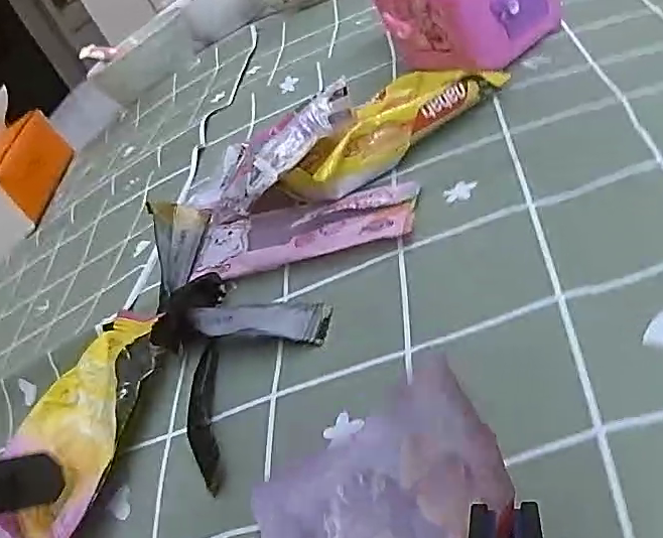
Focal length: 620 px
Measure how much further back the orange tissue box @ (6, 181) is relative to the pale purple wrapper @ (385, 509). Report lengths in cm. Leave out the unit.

36.6

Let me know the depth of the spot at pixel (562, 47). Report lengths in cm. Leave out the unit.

29.1

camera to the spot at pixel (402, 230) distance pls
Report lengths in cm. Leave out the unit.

22.7

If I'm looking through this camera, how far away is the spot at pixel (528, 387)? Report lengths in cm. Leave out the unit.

16.0

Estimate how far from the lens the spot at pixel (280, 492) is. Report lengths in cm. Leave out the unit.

17.5

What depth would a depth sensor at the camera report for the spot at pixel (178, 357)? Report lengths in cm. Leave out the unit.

25.7

